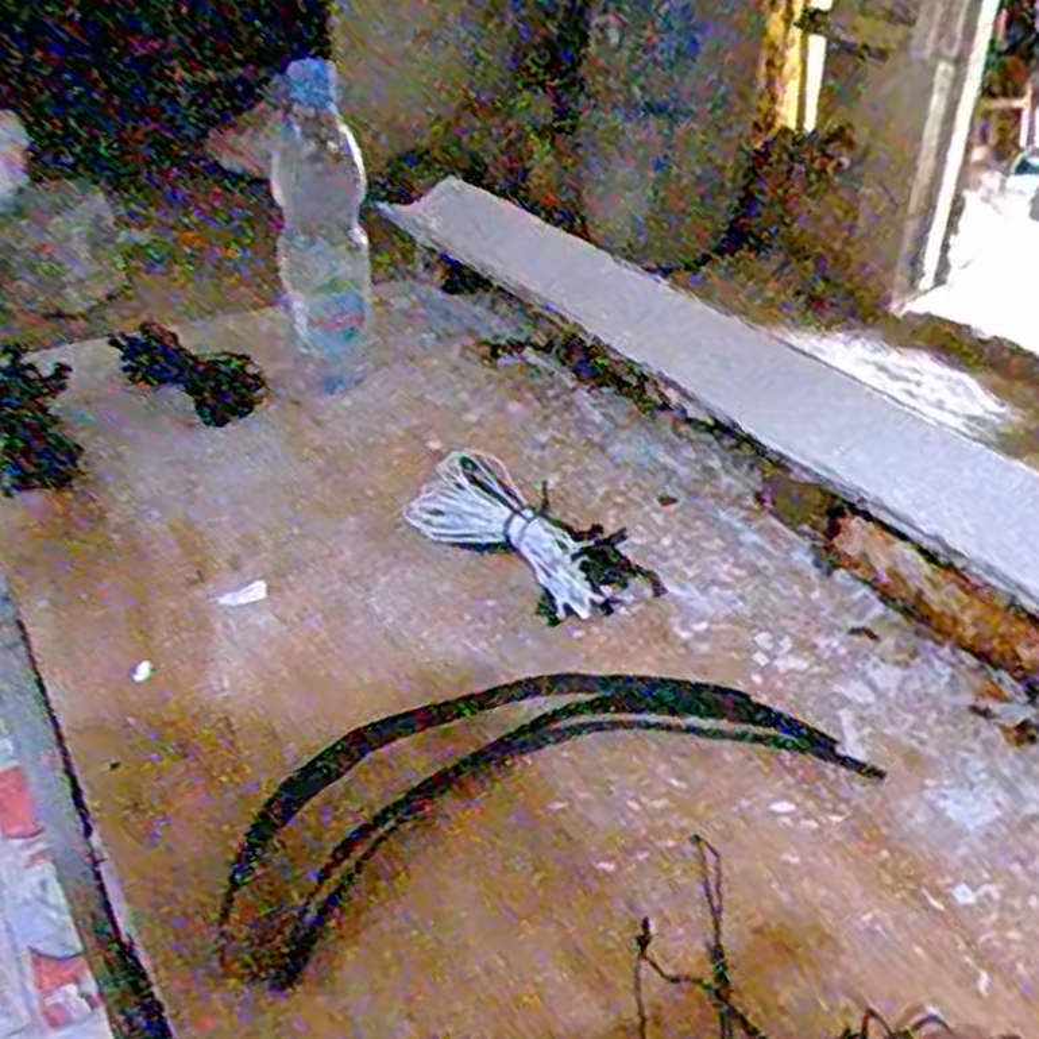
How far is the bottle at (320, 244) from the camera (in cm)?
77.4
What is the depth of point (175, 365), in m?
0.846
